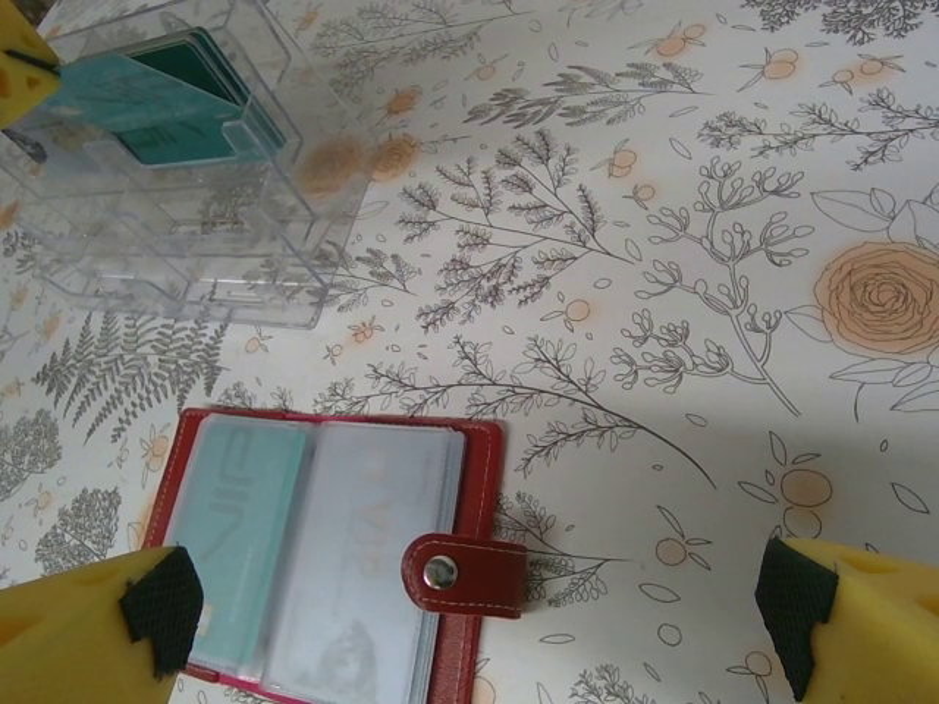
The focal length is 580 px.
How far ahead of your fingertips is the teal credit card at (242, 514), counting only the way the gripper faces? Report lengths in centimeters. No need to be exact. Around 11 cm forward.
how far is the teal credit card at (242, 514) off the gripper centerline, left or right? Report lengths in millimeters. 93 mm left.
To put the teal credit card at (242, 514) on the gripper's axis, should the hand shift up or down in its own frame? It's down in the gripper's frame.
